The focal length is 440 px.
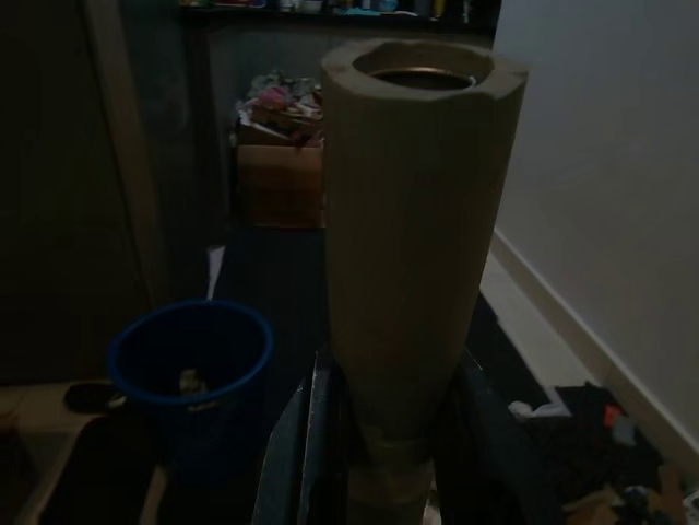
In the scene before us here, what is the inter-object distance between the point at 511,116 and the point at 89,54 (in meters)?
0.851

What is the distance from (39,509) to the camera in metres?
0.791

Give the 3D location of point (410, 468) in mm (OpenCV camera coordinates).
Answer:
(13, 44, 92)

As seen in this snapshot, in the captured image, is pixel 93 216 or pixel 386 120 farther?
pixel 93 216

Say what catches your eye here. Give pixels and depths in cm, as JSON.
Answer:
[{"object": "tan broom handle", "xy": [414, 207], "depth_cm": 6.0}]

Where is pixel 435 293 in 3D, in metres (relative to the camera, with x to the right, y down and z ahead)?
(0.012, 0.005, 0.064)

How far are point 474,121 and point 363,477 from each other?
0.070 meters

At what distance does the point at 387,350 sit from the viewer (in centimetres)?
7.0

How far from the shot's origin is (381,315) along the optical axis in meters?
0.066

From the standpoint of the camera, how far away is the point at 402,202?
6.0 centimetres

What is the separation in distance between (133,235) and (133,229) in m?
0.014

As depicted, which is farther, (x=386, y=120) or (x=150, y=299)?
(x=150, y=299)

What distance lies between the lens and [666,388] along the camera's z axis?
0.933 metres

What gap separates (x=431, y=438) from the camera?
0.086m

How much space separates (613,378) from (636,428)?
0.120 meters

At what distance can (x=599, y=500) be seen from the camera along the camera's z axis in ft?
2.747

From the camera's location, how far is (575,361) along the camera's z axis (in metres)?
1.191

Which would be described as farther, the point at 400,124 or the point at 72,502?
the point at 72,502
